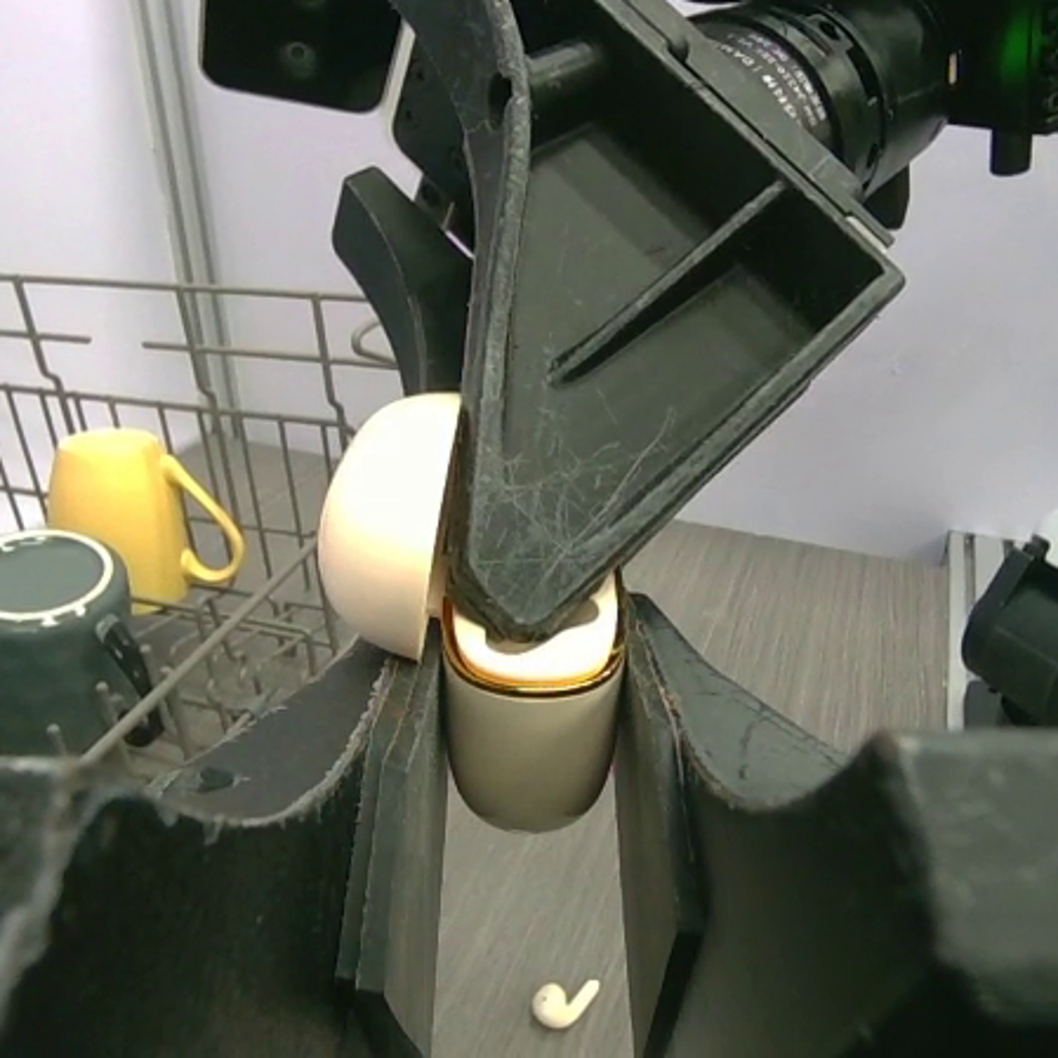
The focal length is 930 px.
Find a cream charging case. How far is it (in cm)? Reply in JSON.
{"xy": [387, 498], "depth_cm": 10.2}
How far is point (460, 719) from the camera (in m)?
0.110
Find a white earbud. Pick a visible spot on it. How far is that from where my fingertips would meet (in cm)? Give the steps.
Where the fingertips would meet: at (532, 611), depth: about 14.9 cm
White earbud: at (554, 1012), depth: about 38.3 cm
Forward = object depth - fingertip depth = 38.3 - 14.9 = 23.4 cm
Right of the fingertips: about 0.4 cm
Down from the fingertips: about 19.7 cm
Total distance = sqrt(forward^2 + right^2 + down^2) = sqrt(23.4^2 + 0.4^2 + 19.7^2) = 30.6 cm
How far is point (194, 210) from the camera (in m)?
0.875
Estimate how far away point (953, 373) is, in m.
0.706
